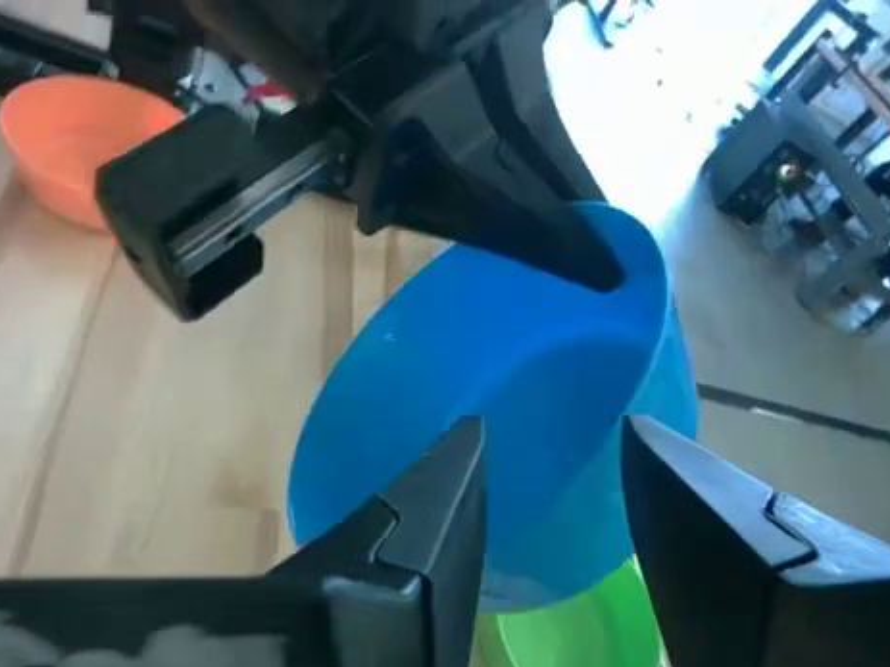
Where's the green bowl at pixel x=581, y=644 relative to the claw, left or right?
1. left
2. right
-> 2
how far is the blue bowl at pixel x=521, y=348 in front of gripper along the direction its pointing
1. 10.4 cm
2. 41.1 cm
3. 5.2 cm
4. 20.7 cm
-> 1
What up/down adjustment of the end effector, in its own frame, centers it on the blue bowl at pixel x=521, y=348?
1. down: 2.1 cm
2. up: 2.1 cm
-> 1
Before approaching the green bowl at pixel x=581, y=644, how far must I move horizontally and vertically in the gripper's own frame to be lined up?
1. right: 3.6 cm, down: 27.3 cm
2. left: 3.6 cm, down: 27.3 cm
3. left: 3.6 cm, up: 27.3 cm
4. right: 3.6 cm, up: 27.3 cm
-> 1
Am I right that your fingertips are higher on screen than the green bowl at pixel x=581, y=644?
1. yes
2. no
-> 1
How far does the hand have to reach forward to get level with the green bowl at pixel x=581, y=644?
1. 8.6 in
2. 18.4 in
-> 1
